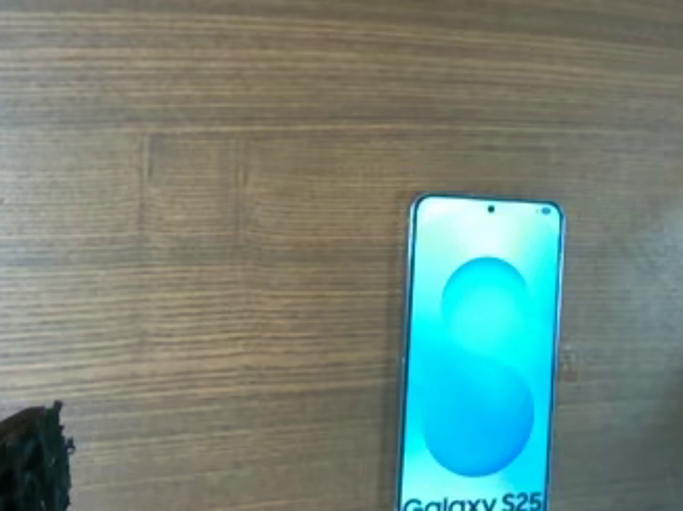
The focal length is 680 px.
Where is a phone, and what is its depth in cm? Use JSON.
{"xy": [487, 239], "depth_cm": 29.4}
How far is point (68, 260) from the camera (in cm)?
25.6
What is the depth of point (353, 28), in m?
0.29
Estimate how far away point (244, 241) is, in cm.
27.4
